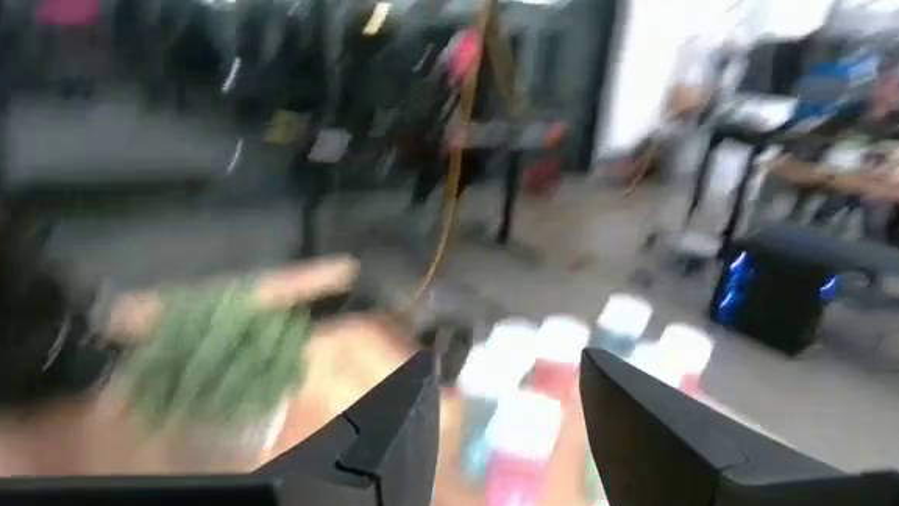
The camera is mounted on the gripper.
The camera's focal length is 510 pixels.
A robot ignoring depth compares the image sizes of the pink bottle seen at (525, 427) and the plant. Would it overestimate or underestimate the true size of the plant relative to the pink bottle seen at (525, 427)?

underestimate

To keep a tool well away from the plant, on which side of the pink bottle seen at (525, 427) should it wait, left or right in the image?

right

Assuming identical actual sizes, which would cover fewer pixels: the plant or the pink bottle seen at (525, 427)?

the plant

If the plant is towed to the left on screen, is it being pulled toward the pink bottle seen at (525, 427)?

no

